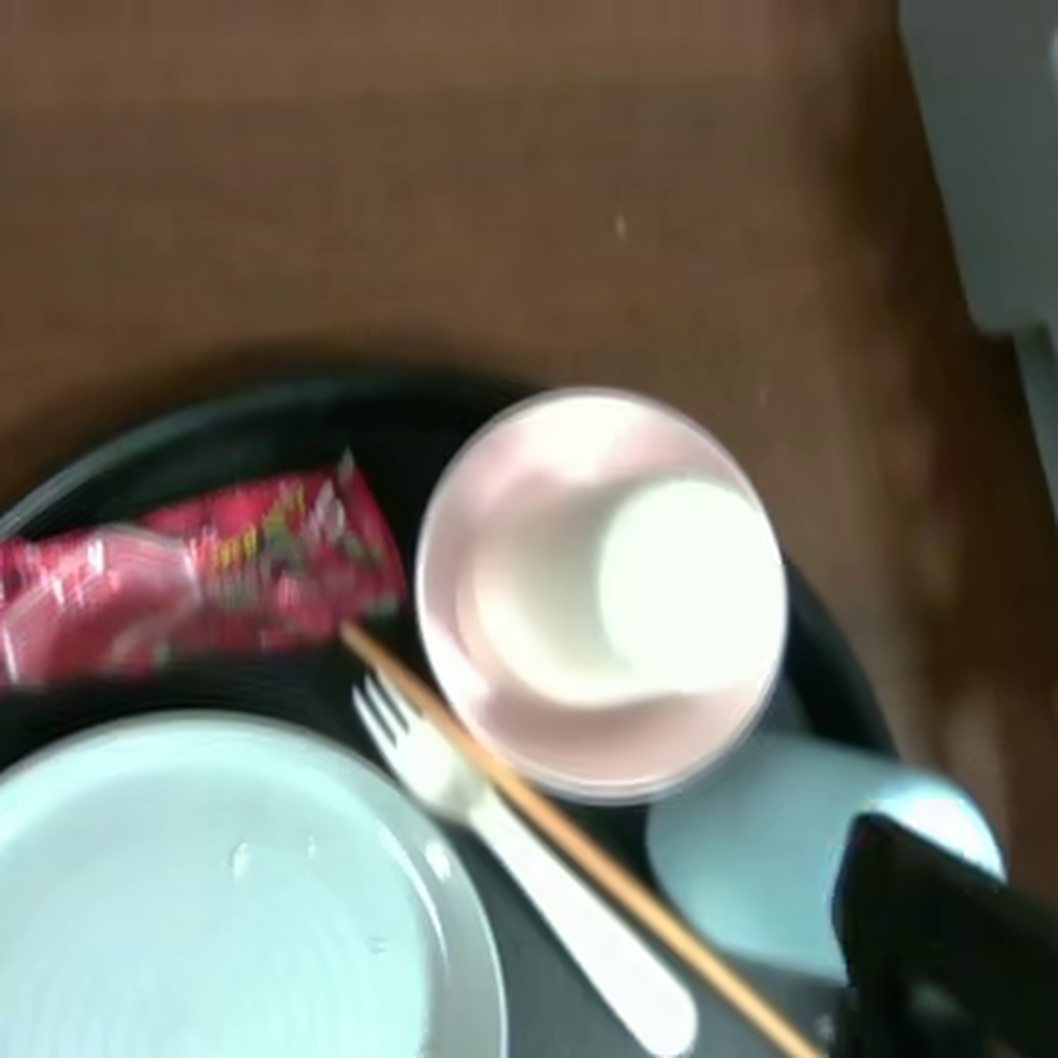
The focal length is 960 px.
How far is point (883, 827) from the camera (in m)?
0.089
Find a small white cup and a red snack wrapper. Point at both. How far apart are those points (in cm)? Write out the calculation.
Small white cup: pixel (680, 574), depth ≈ 25.0 cm
Red snack wrapper: pixel (180, 574), depth ≈ 29.1 cm
Gap in the image plane ≈ 14.0 cm
Depth gap = 29.1 - 25.0 = 4.1 cm
Total distance = √(gap in the image plane² + depth gap²) = √(14.0² + 4.1²) = 14.6 cm
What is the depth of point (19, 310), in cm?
31.1
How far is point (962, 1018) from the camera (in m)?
0.078
